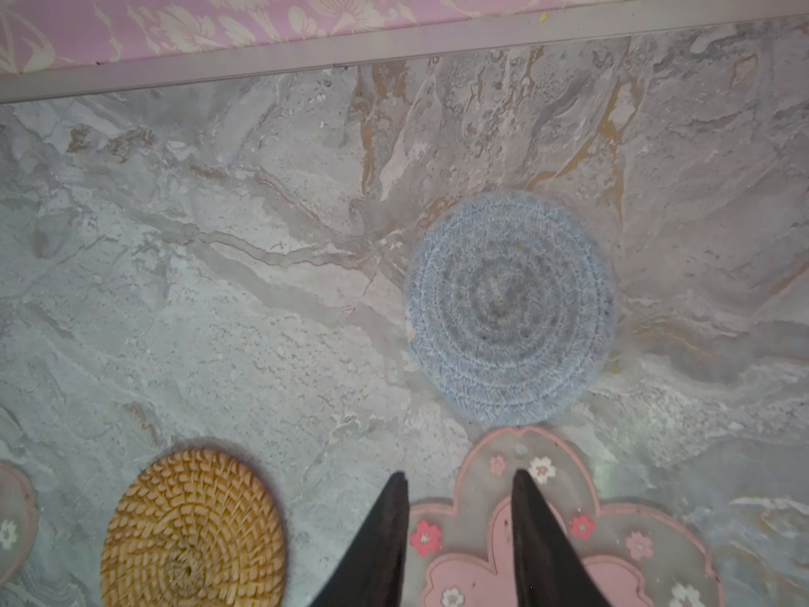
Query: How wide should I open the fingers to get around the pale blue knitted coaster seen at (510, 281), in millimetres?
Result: 103
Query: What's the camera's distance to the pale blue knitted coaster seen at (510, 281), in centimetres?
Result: 17.4
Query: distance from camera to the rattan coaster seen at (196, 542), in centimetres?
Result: 17.7
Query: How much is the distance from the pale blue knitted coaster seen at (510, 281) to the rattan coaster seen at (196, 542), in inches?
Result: 8.1
